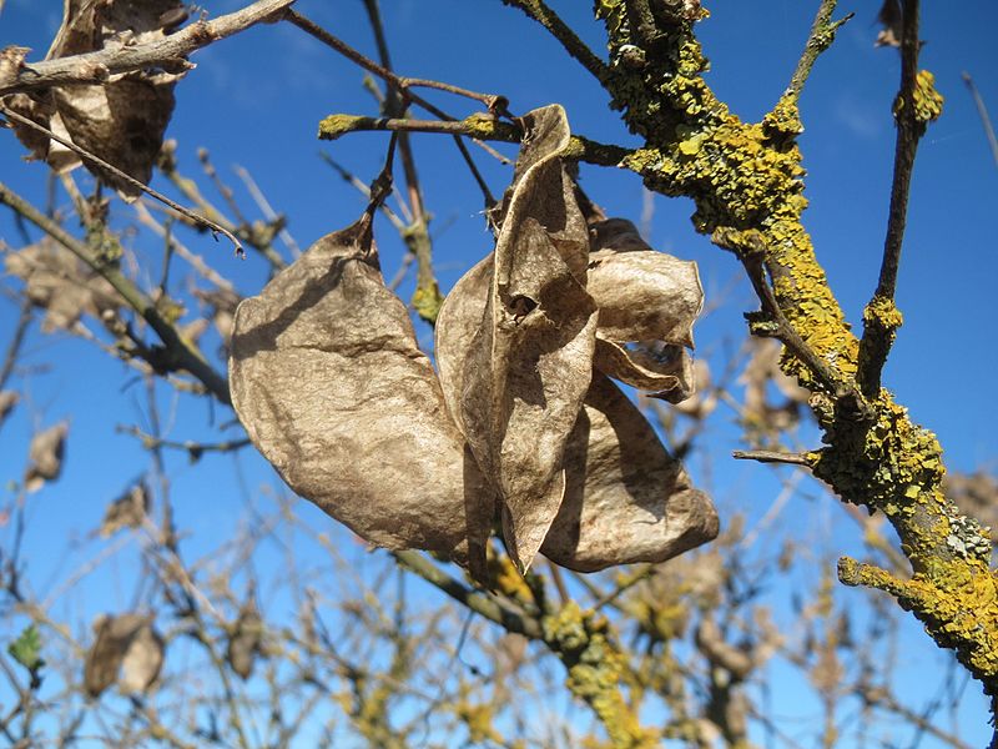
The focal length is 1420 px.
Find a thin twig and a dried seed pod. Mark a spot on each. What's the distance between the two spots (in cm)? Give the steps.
Thin twig: at (469, 130), depth ≈ 20.9 cm
Dried seed pod: at (352, 401), depth ≈ 20.6 cm
Offset in the image plane ≈ 4.3 cm
Depth offset = 20.9 - 20.6 = 0.3 cm
Distance = √(offset in the image plane² + depth offset²) = √(4.3² + 0.3²) = 4.3 cm
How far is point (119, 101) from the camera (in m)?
0.243
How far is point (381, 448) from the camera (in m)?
0.202
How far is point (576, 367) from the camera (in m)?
0.196
